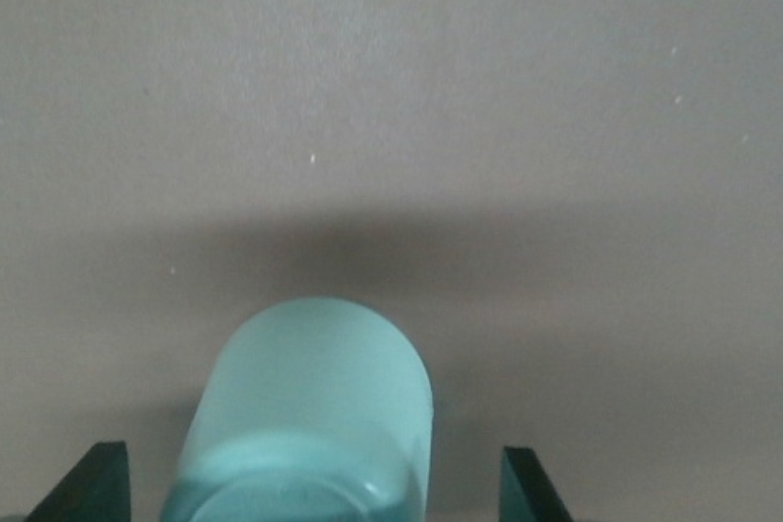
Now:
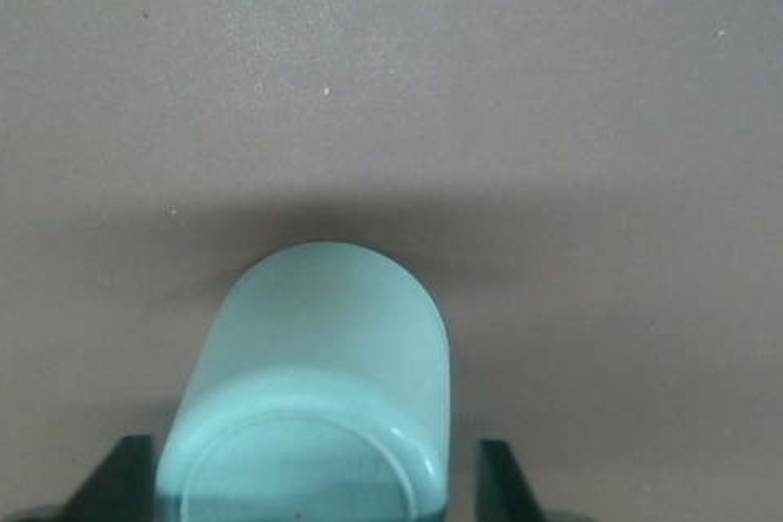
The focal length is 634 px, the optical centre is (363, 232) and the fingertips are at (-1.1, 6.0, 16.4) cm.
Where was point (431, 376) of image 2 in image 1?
[408, 427]
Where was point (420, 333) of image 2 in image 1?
[399, 388]
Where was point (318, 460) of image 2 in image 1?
[301, 515]
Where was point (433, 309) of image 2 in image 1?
[414, 358]
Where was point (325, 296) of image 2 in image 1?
[312, 353]
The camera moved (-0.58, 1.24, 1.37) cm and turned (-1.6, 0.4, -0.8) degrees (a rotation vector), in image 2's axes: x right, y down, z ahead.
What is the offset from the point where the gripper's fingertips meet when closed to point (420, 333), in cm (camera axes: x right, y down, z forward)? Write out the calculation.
In image 1: (399, 388)
Lens distortion: small
Without the rotation = (399, 388) rotated by (1.6, -0.4, 0.8) degrees = (392, 370)
Disparity in y = 370 − 333 = 37 px
Pixels from centre = 370 − 232 = 138 px
Depth = (focal length × move down − pixels from centre × move ahead) / disparity = (634 × 1.24 − 138 × 1.37) / 37 = (786.16 − 189.06) / 37 = 597.1 / 37 = 16.1 cm
Right of the camera = (x − centre x) × depth / focal length = (420 − 363) × 16.1 / 634 = 1.4 cm
Down from the camera = (y − centre y) × depth / focal length = (333 − 232) × 16.1 / 634 = 2.6 cm
From the fingertips = (right, down, depth) − fingertips = (1.4, 2.6, 16.1) − (-1.1, 6.0, 16.4) = (2.5, -3.4, -0.3) cm
Would closing now pinch that exact spot? no
